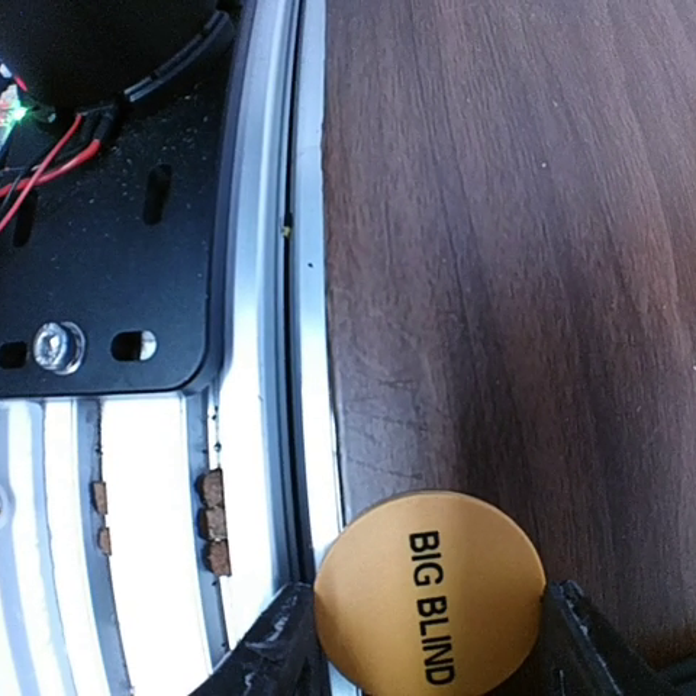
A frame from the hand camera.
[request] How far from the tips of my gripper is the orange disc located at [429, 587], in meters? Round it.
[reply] 0.01
